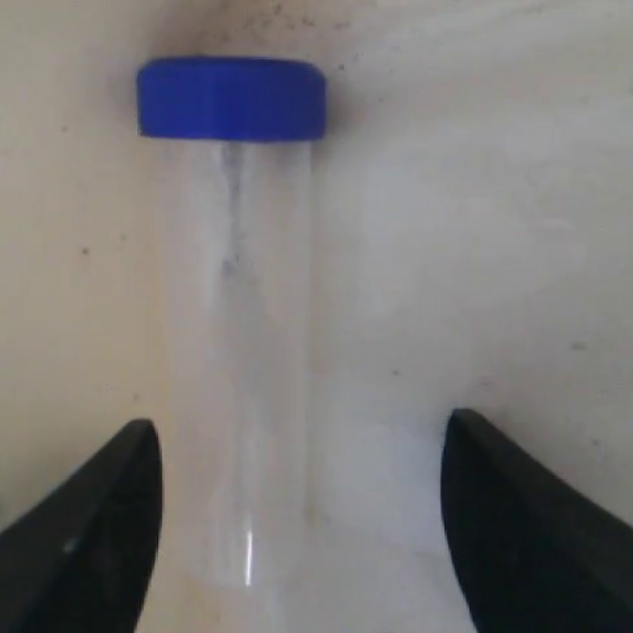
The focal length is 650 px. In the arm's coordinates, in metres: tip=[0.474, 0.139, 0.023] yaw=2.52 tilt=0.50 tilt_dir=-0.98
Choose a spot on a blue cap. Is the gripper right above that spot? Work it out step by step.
Blue cap: at (253, 99)
Where the gripper would land: (332, 431)
Error right in the picture ≈ -0.004 m
Error up in the picture ≈ 0.064 m
Picture right, in the arm's axes = (cos(yaw), sin(yaw)) = (cos(2.52), sin(2.52)) = (-0.813, 0.582)
Picture up, in the arm's axes = (-sin(yaw), cos(yaw)) = (-0.582, -0.813)
Move = error right * picture right + error up * picture up = -0.004 * (-0.813, 0.582) + 0.064 * (-0.582, -0.813) = (-0.034, -0.054) m
Goal = tip + move = (0.474, 0.139) + (-0.034, -0.054) = (0.440, 0.085) m
Distance to move = sqrt((-0.034)^2 + (-0.054)^2) = 0.064 m
Lined up (within 0.02 m)? 0.064 >= 0.02, so no
